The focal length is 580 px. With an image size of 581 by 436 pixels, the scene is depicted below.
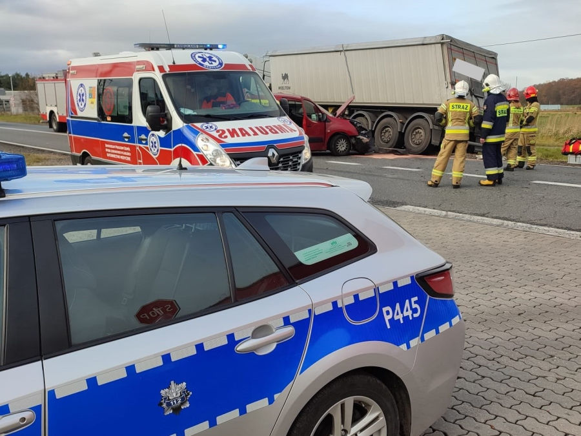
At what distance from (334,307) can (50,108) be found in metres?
32.2

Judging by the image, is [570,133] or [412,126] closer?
[412,126]

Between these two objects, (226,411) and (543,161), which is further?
(543,161)

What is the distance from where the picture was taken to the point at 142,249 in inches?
84.7

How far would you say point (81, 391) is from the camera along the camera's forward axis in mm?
1748

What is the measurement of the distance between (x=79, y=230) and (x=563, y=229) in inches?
283

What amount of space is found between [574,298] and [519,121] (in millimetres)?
9286

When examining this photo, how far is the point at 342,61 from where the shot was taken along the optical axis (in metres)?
19.9

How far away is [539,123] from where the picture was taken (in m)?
27.2

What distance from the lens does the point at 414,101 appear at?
58.3ft

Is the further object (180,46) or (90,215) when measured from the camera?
(180,46)

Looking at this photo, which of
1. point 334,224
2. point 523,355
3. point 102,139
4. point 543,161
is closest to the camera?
point 334,224

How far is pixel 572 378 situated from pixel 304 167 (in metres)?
5.55

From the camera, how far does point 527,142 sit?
13523mm

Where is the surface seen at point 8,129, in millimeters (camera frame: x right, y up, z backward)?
(-15160, 4747, -31188)

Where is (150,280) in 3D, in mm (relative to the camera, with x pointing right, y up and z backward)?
(-509, -225, -2107)

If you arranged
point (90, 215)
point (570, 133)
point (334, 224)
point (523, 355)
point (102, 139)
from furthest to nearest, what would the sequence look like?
point (570, 133) > point (102, 139) > point (523, 355) > point (334, 224) > point (90, 215)

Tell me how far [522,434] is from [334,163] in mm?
12275

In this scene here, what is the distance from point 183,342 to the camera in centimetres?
196

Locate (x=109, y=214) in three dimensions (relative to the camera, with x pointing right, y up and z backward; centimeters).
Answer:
(-64, 1, -205)

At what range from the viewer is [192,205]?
2234mm

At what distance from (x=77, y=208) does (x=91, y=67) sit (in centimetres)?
899

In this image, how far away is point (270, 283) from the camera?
7.45 ft
